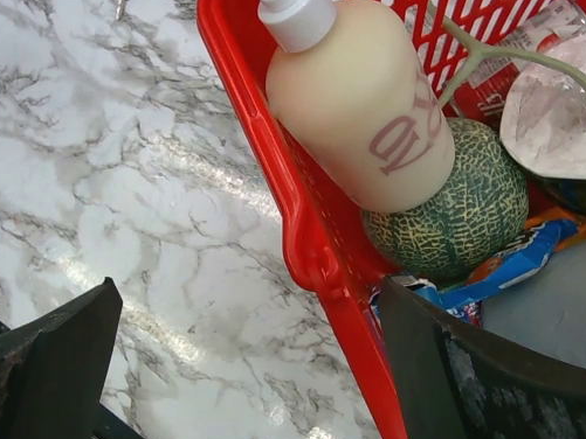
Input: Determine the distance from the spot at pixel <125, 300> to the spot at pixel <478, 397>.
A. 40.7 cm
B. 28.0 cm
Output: A
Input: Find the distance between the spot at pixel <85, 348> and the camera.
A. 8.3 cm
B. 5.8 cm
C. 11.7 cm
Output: C
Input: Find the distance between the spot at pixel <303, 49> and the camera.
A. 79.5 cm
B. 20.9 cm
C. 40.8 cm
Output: B
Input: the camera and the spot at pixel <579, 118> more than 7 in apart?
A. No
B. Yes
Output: B
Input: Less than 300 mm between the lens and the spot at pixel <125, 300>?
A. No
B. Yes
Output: A
